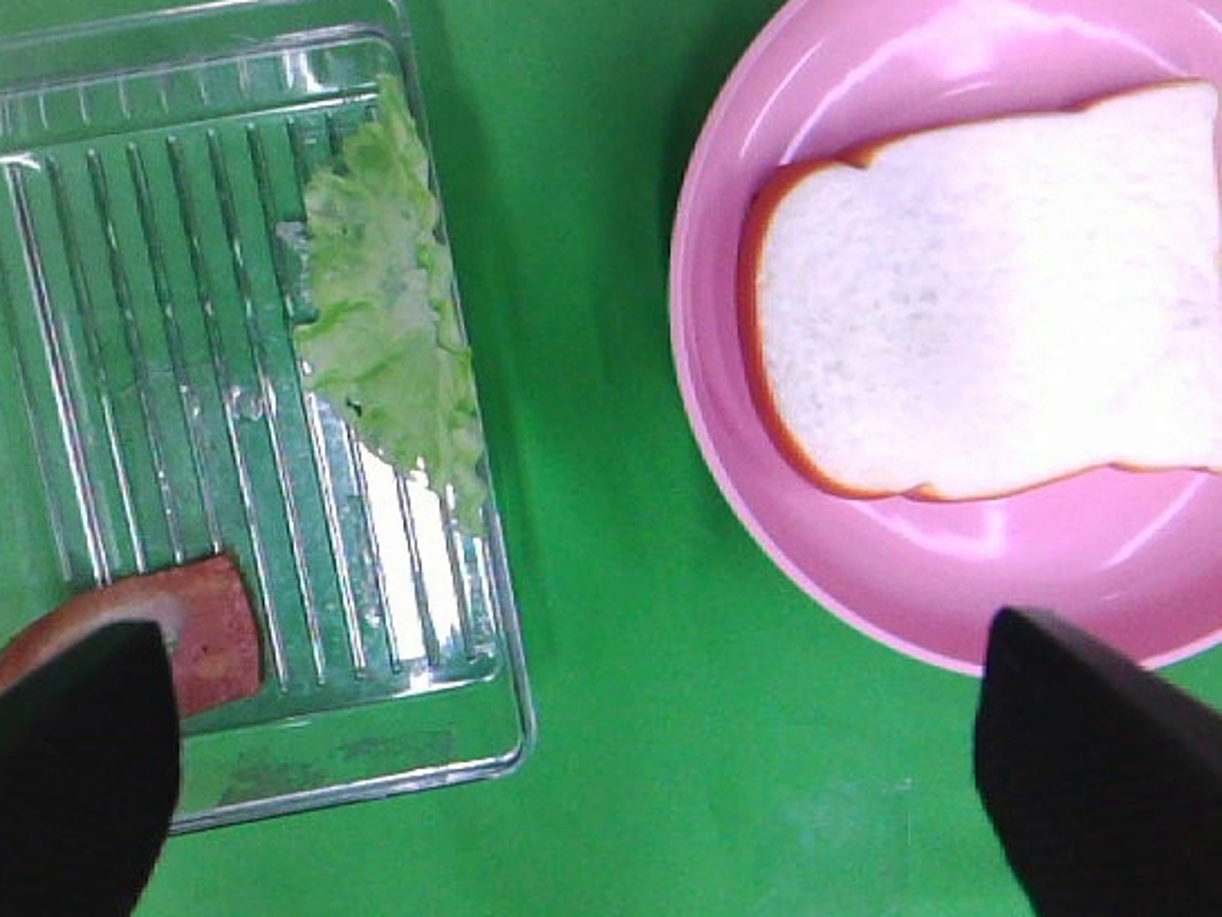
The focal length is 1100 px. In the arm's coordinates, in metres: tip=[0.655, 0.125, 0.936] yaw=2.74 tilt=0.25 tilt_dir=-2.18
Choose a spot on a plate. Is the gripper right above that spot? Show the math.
Plate: pixel (963, 14)
Going straight down, the gripper lands at: (527, 425)
Error right in the picture ≈ 0.118 m
Error up in the picture ≈ 0.116 m
Picture right, in the arm's axes = (cos(yaw), sin(yaw)) = (cos(2.74), sin(2.74)) = (-0.920, 0.391)
Picture up, in the arm's axes = (-sin(yaw), cos(yaw)) = (-0.391, -0.920)
Move = error right · picture right + error up · picture up = 0.118 · (-0.920, 0.391) + 0.116 · (-0.391, -0.920) = (-0.154, -0.061) m
Target = tip + move = (0.655, 0.125) + (-0.154, -0.061) = (0.501, 0.064) m
Distance to move = √((-0.154)² + (-0.061)²) = 0.166 m
Lined up (within 0.02 m)? 0.166 ≥ 0.02, so no
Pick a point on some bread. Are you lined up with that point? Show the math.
Bread: pixel (987, 303)
Going straight down, the gripper lands at: (527, 425)
Error right in the picture ≈ 0.122 m
Error up in the picture ≈ 0.038 m
Picture right, in the arm's axes = (cos(yaw), sin(yaw)) = (cos(2.74), sin(2.74)) = (-0.920, 0.391)
Picture up, in the arm's axes = (-sin(yaw), cos(yaw)) = (-0.391, -0.920)
Move = error right · picture right + error up · picture up = 0.122 · (-0.920, 0.391) + 0.038 · (-0.391, -0.920) = (-0.127, 0.013) m
Target = tip + move = (0.655, 0.125) + (-0.127, 0.013) = (0.528, 0.138) m
Distance to move = √((-0.127)² + 0.013²) = 0.128 m
Lined up (within 0.02 m)? 0.128 ≥ 0.02, so no
